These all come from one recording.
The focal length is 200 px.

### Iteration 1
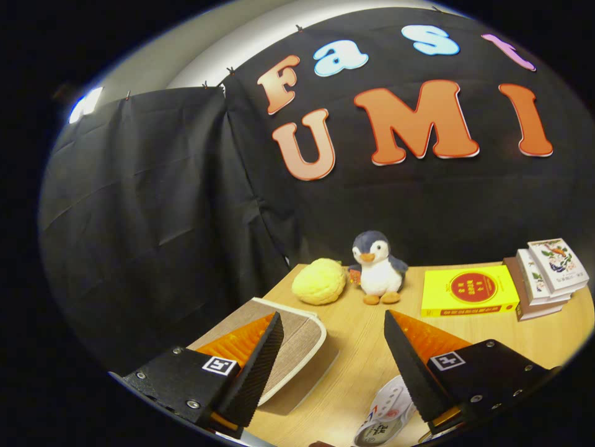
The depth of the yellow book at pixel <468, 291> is 0.344 metres.

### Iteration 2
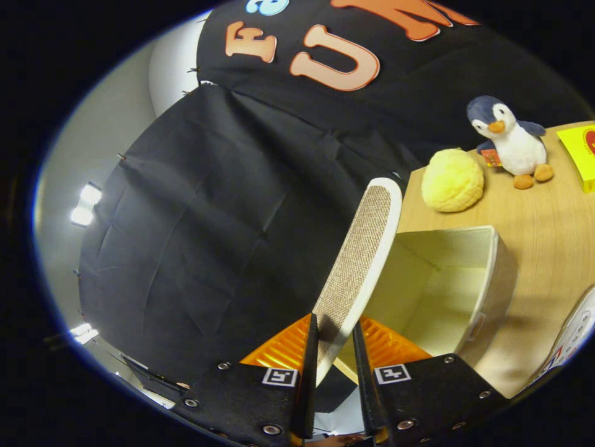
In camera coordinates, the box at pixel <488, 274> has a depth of 0.128 metres.
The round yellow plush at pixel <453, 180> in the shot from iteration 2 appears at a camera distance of 0.313 metres.
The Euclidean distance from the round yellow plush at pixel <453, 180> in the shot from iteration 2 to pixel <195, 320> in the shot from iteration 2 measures 0.979 metres.

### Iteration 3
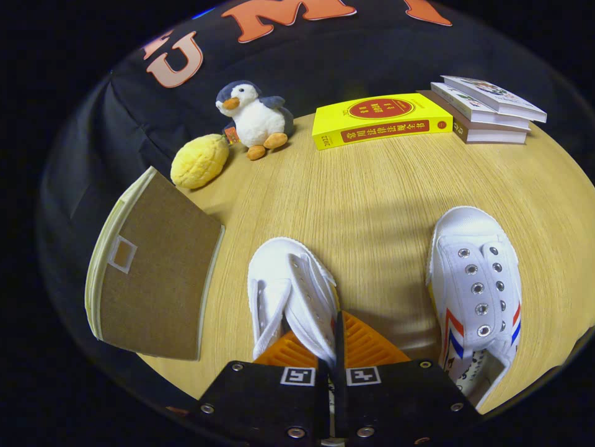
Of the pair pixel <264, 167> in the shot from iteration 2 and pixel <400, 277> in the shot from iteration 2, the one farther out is pixel <264, 167> in the shot from iteration 2.

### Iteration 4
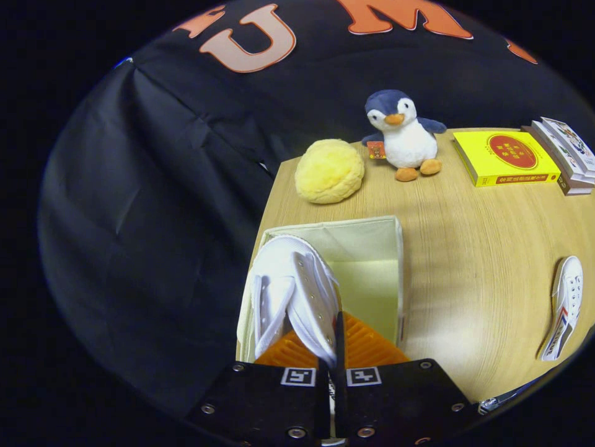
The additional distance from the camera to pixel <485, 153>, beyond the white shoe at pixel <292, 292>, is 0.144 metres.
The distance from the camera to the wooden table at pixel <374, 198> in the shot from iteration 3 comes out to 0.244 metres.
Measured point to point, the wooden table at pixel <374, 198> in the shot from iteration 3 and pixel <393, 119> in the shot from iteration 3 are 0.184 metres apart.

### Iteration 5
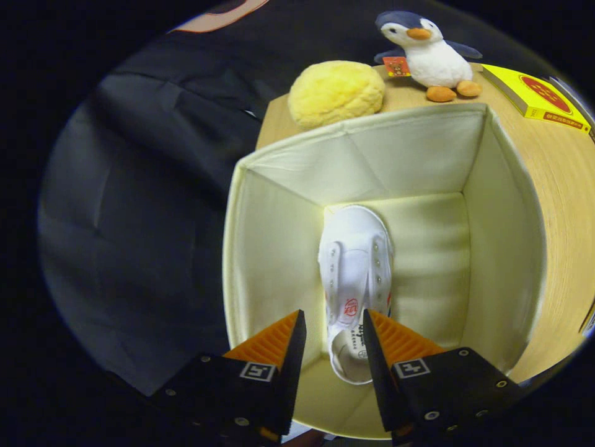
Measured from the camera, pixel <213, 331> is 0.605 metres away.
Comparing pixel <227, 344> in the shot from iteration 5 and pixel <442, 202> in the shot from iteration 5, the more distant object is pixel <227, 344> in the shot from iteration 5.

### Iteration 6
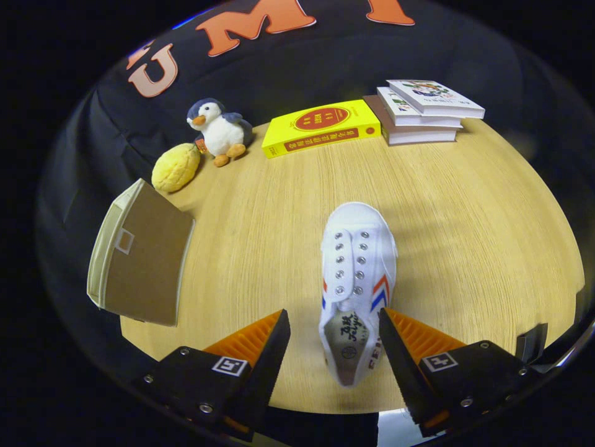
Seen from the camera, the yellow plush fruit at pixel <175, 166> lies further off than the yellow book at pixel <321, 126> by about 0.077 metres.
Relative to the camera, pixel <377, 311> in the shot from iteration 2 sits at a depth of 0.298 metres.
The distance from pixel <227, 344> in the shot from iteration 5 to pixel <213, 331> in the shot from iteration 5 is 0.090 metres.
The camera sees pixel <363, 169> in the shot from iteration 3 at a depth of 0.283 metres.
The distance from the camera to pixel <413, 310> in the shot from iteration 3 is 0.148 metres.
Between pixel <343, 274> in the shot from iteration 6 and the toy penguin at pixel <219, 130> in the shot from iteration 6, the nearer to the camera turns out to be pixel <343, 274> in the shot from iteration 6.
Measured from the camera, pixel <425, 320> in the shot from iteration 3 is 0.137 metres away.
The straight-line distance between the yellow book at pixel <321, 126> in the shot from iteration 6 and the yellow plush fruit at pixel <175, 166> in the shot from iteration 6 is 0.404 metres.
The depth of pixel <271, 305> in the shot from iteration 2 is 0.776 metres.
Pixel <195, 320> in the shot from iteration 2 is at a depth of 0.661 metres.
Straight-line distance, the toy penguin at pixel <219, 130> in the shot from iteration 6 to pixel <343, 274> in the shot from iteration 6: 0.492 metres.
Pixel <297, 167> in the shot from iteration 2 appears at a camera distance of 0.885 metres.
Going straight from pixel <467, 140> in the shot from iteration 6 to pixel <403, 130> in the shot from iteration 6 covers 0.165 metres.
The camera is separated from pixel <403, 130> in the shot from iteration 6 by 0.314 metres.
